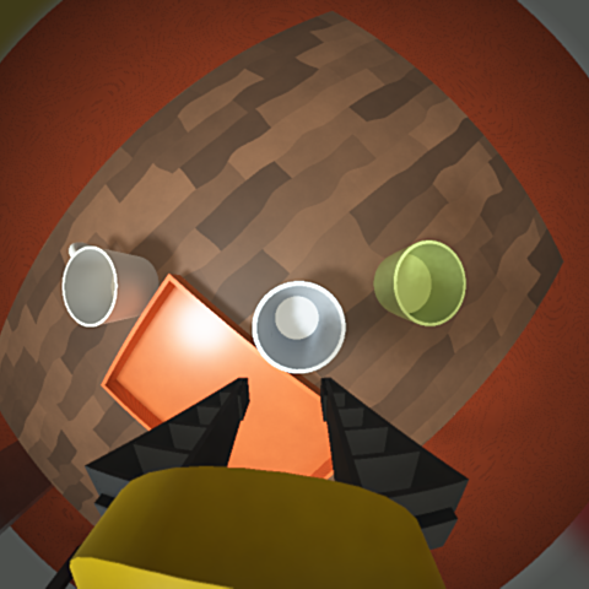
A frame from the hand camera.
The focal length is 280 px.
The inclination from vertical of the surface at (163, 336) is 90°.
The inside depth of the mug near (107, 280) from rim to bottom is 0.084 m.
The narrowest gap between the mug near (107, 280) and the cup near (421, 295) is 0.237 m.
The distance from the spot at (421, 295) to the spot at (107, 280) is 0.365 m.
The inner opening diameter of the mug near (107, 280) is 0.069 m.
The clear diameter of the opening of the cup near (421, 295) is 0.072 m.
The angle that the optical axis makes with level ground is 88°.
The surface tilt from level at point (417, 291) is 0°.
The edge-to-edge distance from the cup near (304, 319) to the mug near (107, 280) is 0.123 m.
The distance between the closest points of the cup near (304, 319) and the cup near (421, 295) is 0.050 m.
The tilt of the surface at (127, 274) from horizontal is 89°.
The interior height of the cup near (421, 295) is 0.060 m.
